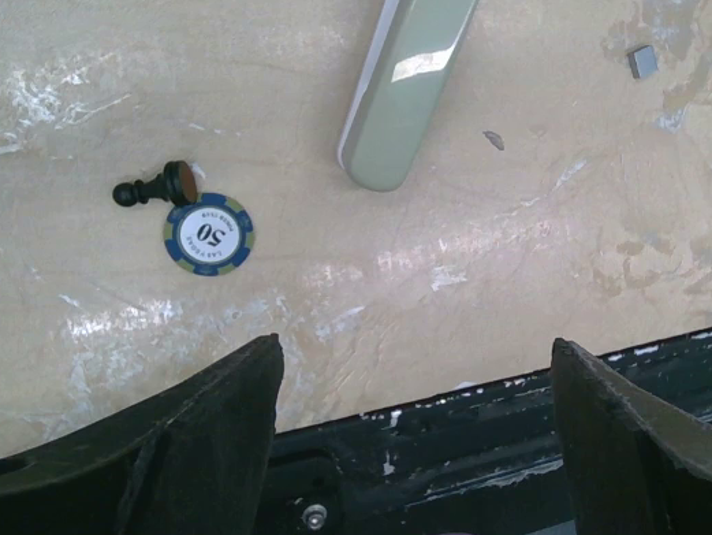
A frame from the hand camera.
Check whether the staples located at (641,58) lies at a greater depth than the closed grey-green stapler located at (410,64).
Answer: yes
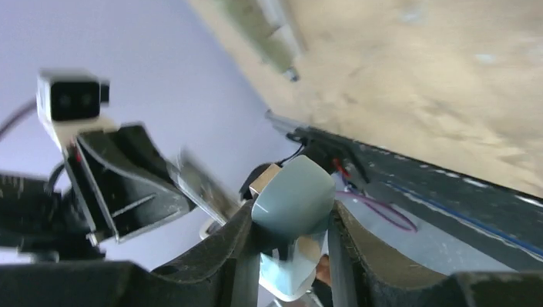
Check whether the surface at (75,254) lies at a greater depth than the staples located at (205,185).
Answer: yes
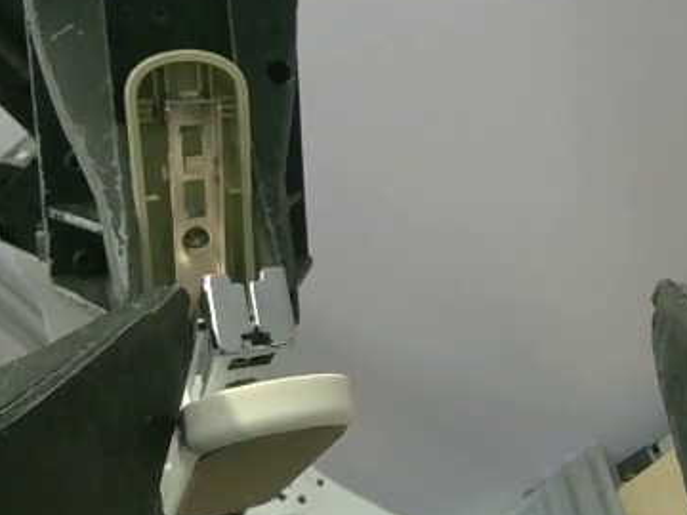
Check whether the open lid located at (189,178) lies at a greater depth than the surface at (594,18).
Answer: no
